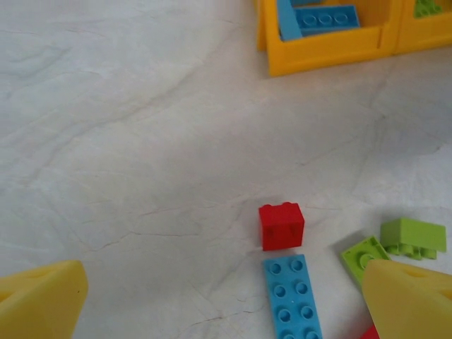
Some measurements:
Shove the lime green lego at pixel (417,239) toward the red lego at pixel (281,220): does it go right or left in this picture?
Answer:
left
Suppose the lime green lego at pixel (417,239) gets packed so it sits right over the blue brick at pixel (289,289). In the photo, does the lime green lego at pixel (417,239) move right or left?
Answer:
left
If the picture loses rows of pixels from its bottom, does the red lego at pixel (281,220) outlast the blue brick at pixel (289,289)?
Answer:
yes
